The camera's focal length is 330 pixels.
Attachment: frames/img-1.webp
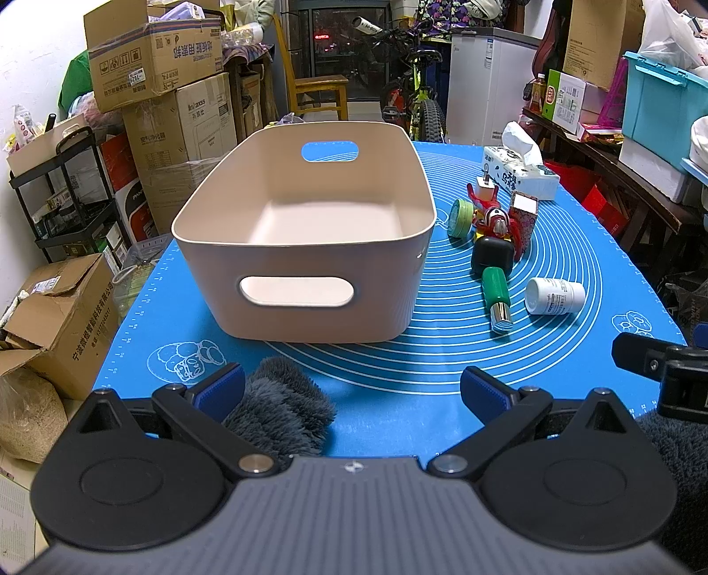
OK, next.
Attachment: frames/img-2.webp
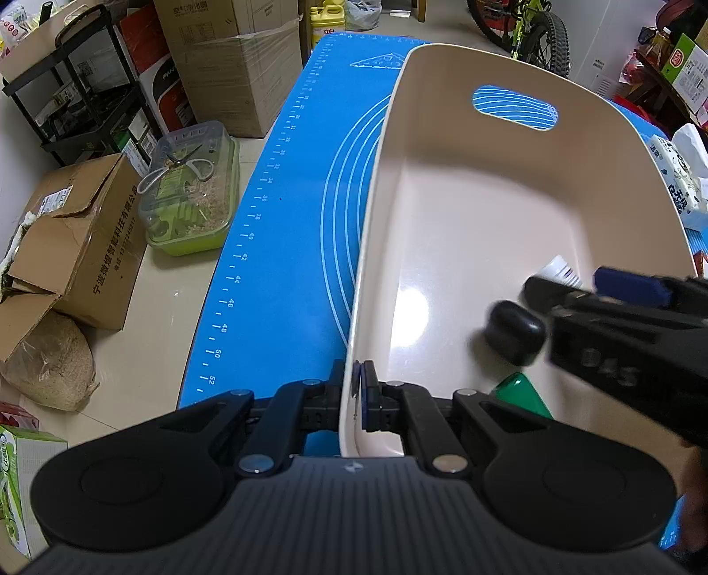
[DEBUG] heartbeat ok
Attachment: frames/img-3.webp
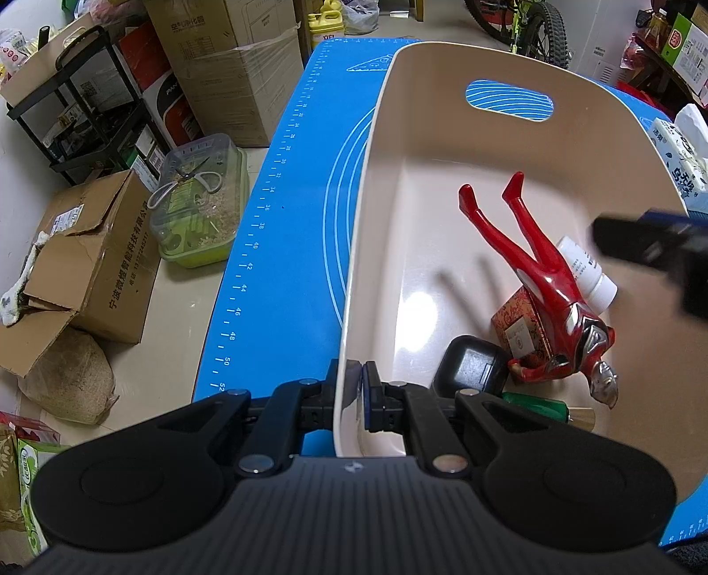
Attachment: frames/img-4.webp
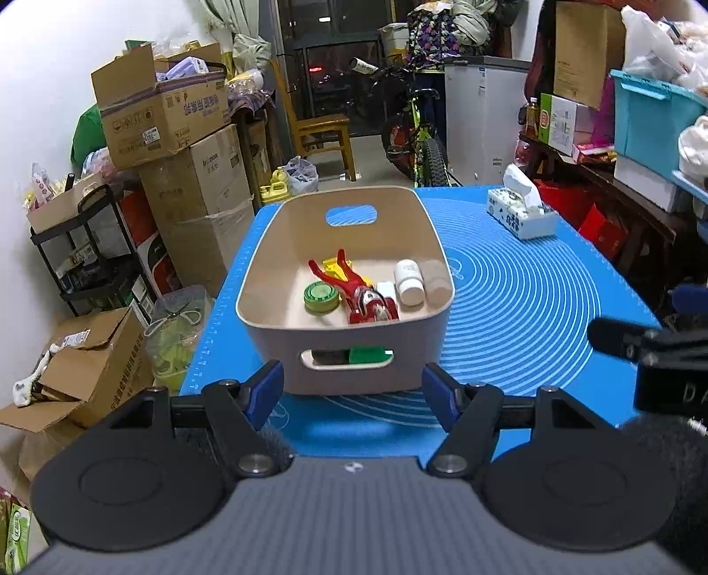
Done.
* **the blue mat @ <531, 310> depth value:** 0.413 m
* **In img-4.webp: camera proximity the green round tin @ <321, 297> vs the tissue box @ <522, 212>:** the green round tin
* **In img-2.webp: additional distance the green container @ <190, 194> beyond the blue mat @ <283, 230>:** 0.394 m
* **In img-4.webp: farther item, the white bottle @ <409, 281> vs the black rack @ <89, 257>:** the black rack
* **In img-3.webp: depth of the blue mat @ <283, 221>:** 0.279 m
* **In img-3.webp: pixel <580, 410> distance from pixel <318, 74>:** 0.479 m
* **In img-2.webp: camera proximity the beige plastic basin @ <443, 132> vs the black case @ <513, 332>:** the black case
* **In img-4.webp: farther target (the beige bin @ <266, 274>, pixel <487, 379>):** the beige bin @ <266, 274>
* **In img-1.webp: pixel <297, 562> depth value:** 0.035 m
